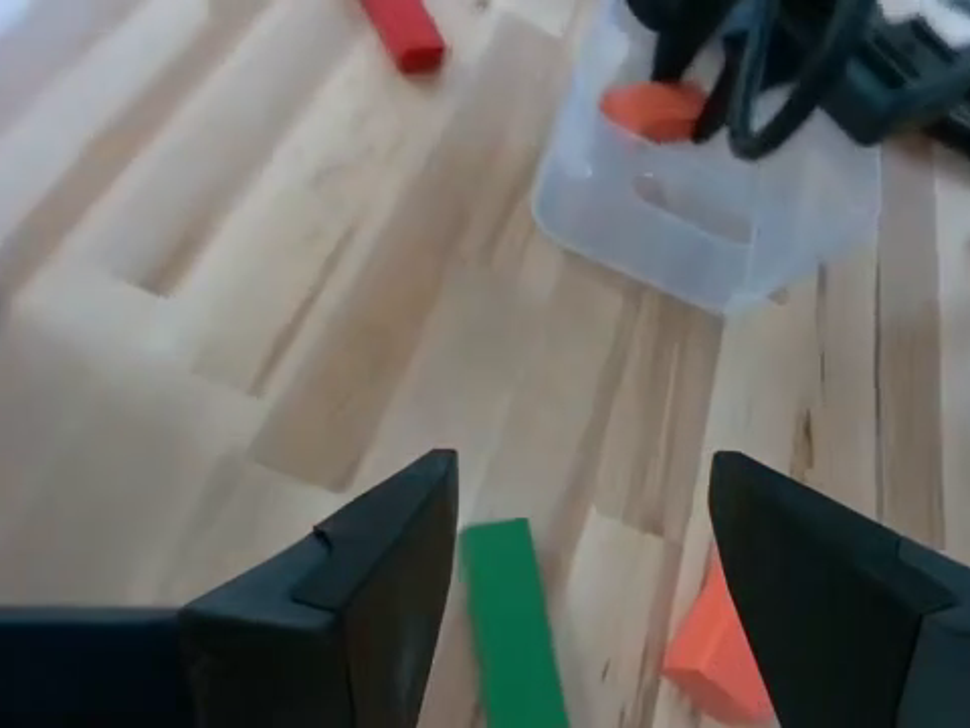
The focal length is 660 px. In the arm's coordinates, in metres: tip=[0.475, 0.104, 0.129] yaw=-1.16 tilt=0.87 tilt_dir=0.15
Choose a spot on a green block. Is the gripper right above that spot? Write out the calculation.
Green block: at (514, 631)
Where the gripper would land: (452, 603)
Error right in the picture ≈ 0.019 m
Error up in the picture ≈ -0.009 m
Picture right, in the arm's axes = (cos(yaw), sin(yaw)) = (cos(-1.16), sin(-1.16)) = (0.399, -0.917)
Picture up, in the arm's axes = (-sin(yaw), cos(yaw)) = (0.917, 0.399)
Move = error right × picture right + error up × picture up = 0.019 × (0.399, -0.917) + (-0.009) × (0.917, 0.399) = (-0.001, -0.021) m
New position = tip + move = (0.475, 0.104) + (-0.001, -0.021) = (0.474, 0.083) m
Distance to move = √((-0.001)² + (-0.021)²) = 0.021 m
Lined up (within 0.02 m)? 0.021 ≥ 0.02, so no
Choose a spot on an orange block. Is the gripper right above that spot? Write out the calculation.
Orange block: at (714, 646)
Where the gripper would land: (452, 603)
Error right in the picture ≈ 0.087 m
Error up in the picture ≈ -0.014 m
Picture right, in the arm's axes = (cos(yaw), sin(yaw)) = (cos(-1.16), sin(-1.16)) = (0.399, -0.917)
Picture up, in the arm's axes = (-sin(yaw), cos(yaw)) = (0.917, 0.399)
Move = error right × picture right + error up × picture up = 0.087 × (0.399, -0.917) + (-0.014) × (0.917, 0.399) = (0.022, -0.085) m
New position = tip + move = (0.475, 0.104) + (0.022, -0.085) = (0.497, 0.019) m
Distance to move = √(0.022² + (-0.085)²) = 0.088 m
Lined up (within 0.02 m)? 0.088 ≥ 0.02, so no
